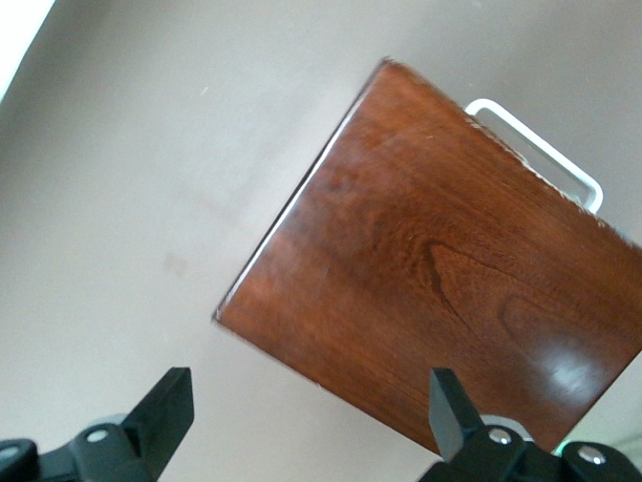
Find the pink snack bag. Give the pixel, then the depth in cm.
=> This photo doesn't show any pink snack bag.
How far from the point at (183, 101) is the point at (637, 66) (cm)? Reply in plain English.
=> About 58.2cm apart.
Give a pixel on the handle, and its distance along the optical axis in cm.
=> (539, 146), 38.2cm
